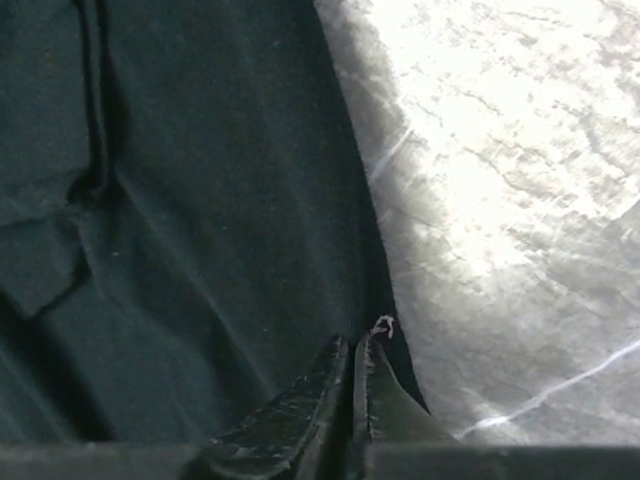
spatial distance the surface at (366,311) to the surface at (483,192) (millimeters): 43
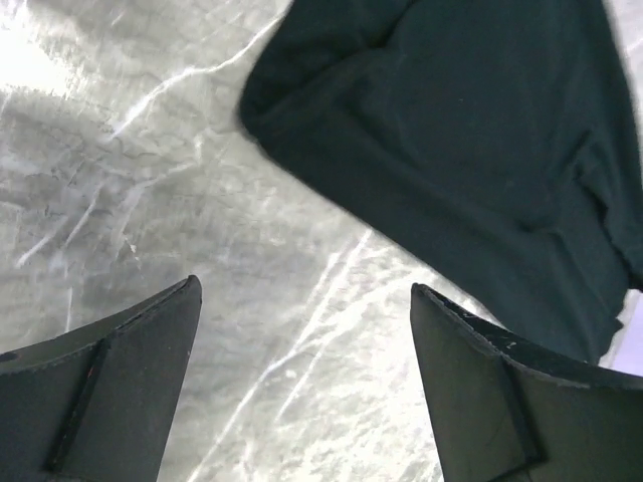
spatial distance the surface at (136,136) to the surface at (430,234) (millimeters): 197
